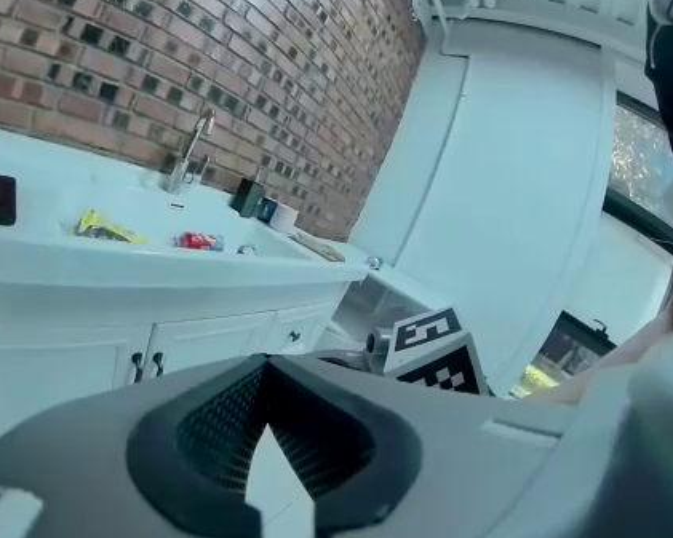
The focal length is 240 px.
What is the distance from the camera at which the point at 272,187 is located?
960mm

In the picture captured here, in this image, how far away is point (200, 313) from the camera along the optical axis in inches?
14.27

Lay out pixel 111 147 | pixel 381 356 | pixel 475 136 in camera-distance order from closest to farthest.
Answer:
pixel 381 356 < pixel 111 147 < pixel 475 136

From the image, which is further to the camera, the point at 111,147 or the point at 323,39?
the point at 323,39

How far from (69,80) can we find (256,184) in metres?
0.631

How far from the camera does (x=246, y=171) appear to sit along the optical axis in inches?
31.95

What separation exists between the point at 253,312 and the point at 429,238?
4.340ft

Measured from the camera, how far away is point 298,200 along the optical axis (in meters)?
1.136

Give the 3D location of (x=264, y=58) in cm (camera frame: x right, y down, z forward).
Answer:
(-20.1, -71.7, 61.7)

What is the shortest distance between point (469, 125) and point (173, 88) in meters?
1.669

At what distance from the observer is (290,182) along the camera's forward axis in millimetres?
1030

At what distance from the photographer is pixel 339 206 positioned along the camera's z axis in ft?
4.861

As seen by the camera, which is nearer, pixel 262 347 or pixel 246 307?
pixel 246 307

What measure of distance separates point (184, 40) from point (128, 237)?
570mm

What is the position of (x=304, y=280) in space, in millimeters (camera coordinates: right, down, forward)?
(-66, 24, 510)

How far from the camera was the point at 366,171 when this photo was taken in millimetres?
1549

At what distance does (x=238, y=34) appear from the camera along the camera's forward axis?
1.641ft

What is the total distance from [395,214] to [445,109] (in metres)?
0.810

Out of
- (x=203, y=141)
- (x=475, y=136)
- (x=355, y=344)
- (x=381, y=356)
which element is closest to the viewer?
(x=381, y=356)

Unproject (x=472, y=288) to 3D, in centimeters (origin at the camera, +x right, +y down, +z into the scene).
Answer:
(80.1, 12.2, 142.7)

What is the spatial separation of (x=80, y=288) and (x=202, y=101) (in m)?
0.650

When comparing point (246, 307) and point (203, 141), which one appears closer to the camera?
point (246, 307)

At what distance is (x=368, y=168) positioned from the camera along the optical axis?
1.544 meters
